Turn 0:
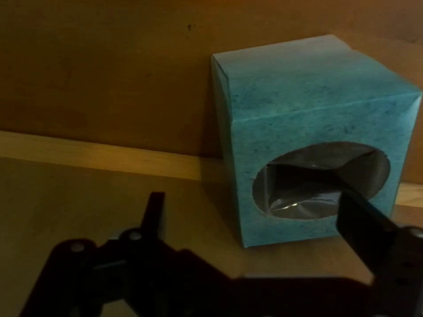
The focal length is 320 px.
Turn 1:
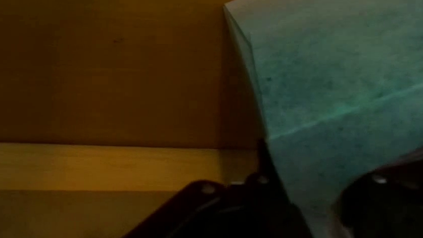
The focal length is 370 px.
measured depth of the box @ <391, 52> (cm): 12.7
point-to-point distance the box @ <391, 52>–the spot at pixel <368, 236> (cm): 6.3
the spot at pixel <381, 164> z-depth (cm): 12.2
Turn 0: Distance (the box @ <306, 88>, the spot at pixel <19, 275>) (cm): 21.5
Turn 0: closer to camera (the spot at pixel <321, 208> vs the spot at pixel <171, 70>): spot at pixel <321, 208>
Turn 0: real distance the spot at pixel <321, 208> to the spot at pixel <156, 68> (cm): 18.8
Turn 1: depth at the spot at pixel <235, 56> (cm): 24.5
